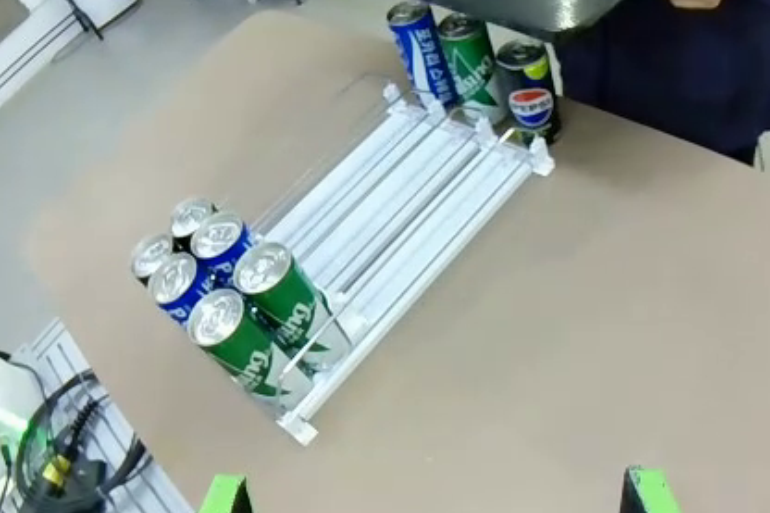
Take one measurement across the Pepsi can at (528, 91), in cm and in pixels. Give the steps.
Actual size ≈ 4.9 cm
Edges: (506, 97), (553, 86)
Size in pixels = sqrt((553 - 506)^2 + (97 - 86)^2) = 48 px
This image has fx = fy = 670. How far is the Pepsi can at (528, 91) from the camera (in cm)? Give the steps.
Distance from the camera = focal length * actual size / size in pixels = 670 * 4.9 / 48 = 68.4 cm
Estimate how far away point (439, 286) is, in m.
0.65
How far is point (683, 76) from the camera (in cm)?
70.8
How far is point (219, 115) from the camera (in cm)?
94.0
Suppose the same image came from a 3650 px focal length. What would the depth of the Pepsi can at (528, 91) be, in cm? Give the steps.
Distance from the camera = focal length * actual size / size in pixels = 3650 * 4.9 / 48 = 372.6 cm
